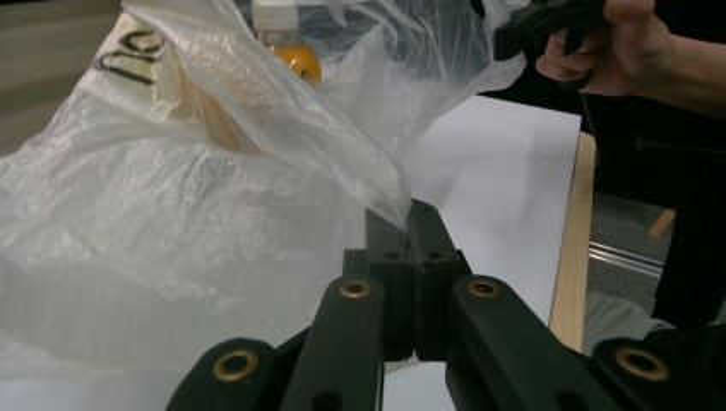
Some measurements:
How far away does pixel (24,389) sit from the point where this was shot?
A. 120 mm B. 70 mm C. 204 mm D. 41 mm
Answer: C
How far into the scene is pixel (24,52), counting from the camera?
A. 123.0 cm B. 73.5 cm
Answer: A
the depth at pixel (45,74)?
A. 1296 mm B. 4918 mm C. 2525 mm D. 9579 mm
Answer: A
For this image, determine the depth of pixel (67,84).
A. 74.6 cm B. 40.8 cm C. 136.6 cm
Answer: C
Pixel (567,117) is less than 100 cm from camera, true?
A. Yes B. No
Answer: A
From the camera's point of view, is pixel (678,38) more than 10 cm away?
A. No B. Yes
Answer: B
